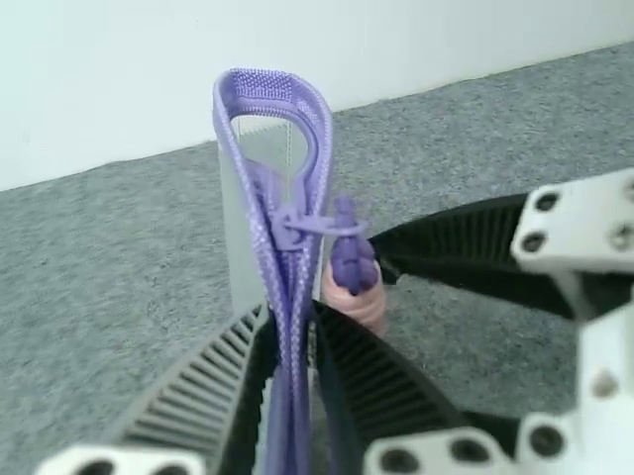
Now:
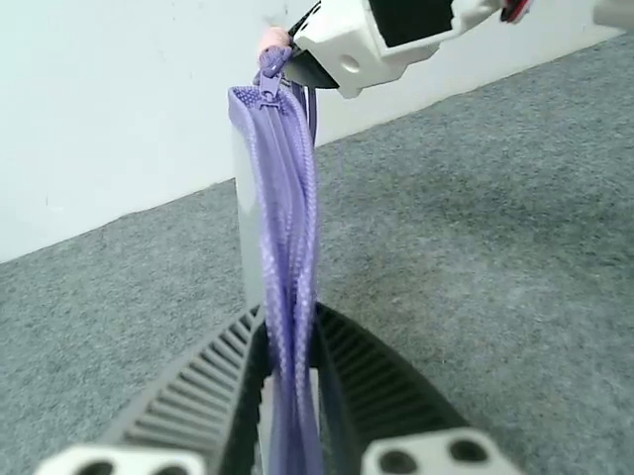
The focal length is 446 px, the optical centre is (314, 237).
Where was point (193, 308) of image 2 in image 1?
[178, 276]
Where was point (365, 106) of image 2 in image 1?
[374, 79]
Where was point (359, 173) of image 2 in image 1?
[359, 153]
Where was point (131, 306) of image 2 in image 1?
[112, 265]
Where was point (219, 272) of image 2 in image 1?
[207, 241]
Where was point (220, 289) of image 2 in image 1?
[207, 260]
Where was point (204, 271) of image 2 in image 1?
[191, 238]
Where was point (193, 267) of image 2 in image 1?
[180, 232]
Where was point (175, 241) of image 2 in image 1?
[163, 200]
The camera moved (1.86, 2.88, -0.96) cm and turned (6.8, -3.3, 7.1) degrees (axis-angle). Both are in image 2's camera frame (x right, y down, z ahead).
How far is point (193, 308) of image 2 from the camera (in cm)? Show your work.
Same point in image 1: (178, 276)
Lens distortion: small
Without the rotation = (178, 276) rotated by (-6.8, 3.3, -7.1) degrees = (212, 344)
Disparity in y = 344 - 308 = 36 px
Pixels from centre = 344 - 237 = 107 px
Depth = (focal length * move down - pixels from centre * move ahead) / disparity = (446 * 2.88 - 107 * (-0.96)) / 36 = (1284.48 - (-102.72)) / 36 = 1387.2 / 36 = 38.5 cm
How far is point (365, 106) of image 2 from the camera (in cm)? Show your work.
Same point in image 1: (374, 79)
Lens distortion: small
Without the rotation = (374, 79) rotated by (-6.8, 3.3, -7.1) degrees = (381, 128)
Disparity in y = 128 - 106 = 22 px
Pixels from centre = 128 - 237 = -109 px
Depth = (focal length * move down - pixels from centre * move ahead) / disparity = (446 * 2.88 - (-109) * (-0.96)) / 22 = (1284.48 - 104.64) / 22 = 1179.84 / 22 = 53.6 cm
